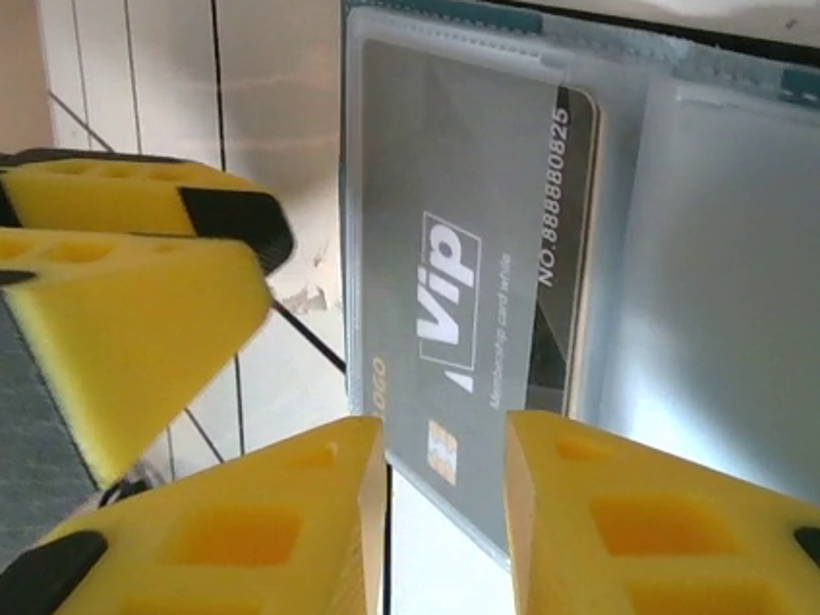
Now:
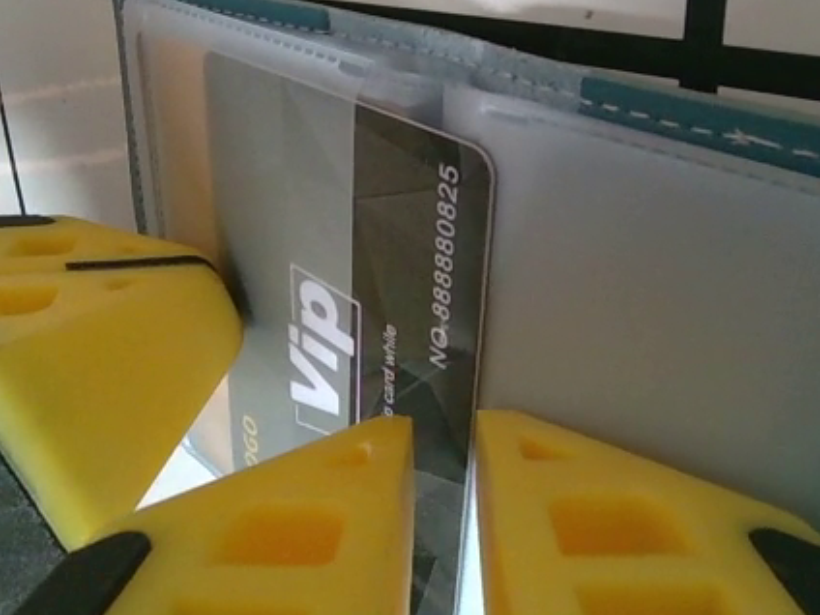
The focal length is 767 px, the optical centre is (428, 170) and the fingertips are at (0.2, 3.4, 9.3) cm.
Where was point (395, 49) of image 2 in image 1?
[604, 49]
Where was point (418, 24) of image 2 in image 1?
[627, 27]
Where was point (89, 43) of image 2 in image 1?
[313, 38]
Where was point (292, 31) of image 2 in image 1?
[505, 34]
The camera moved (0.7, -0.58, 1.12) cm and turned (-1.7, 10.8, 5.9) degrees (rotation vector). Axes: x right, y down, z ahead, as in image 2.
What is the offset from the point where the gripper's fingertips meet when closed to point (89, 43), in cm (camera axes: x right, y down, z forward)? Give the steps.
Same point in image 1: (313, 38)
Lens distortion: small
Without the rotation = (313, 38) rotated by (1.7, -10.8, -5.9) degrees = (143, 28)
Shift in x = 143 - 89 = 54 px
Pixels from centre = 143 - 428 = -285 px
Depth = (focal length * move right - pixels from centre * move ahead) / shift = (767 * 0.7 - (-285) * 1.12) / 54 = (536.9 - (-319.2)) / 54 = 856.1 / 54 = 15.9 cm
Right of the camera = (x - centre x) * depth / focal length = (89 - 428) * 15.9 / 767 = -7.0 cm
Down from the camera = (y - centre y) * depth / focal length = (43 - 170) * 15.9 / 767 = -2.6 cm
Offset = (right, down, depth) - fingertips = (-7.0, -2.6, 15.9) - (0.2, 3.4, 9.3) = (-7.2, -6.0, 6.6) cm
Between the fingers? no
